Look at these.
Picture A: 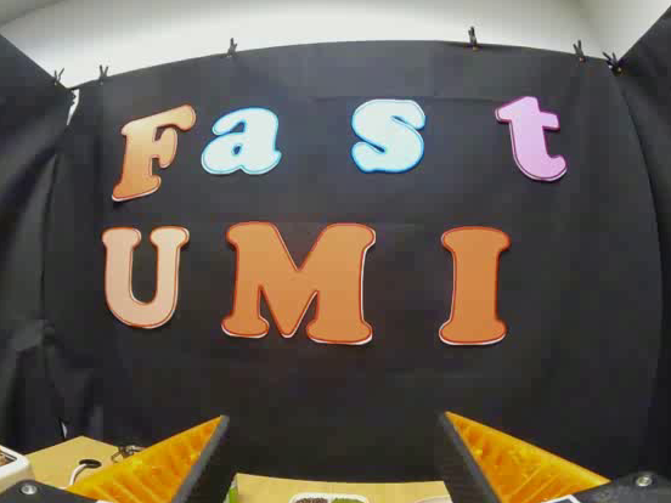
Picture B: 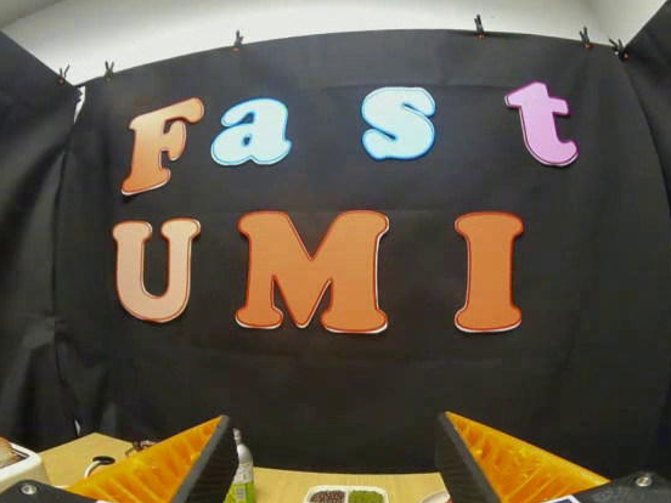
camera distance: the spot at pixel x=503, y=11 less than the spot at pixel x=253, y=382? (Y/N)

N

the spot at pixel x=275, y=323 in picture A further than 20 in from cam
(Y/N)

Y

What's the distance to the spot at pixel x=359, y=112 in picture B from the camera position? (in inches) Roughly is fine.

41

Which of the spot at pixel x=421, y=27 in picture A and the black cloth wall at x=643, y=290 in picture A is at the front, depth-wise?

black cloth wall at x=643, y=290 in picture A

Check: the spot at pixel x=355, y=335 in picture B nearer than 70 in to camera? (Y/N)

Y

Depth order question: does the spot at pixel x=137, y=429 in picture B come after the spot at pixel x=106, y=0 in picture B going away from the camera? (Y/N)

N

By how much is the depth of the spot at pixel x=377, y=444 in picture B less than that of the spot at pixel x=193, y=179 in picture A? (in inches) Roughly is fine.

9

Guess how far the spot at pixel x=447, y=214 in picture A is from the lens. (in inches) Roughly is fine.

38

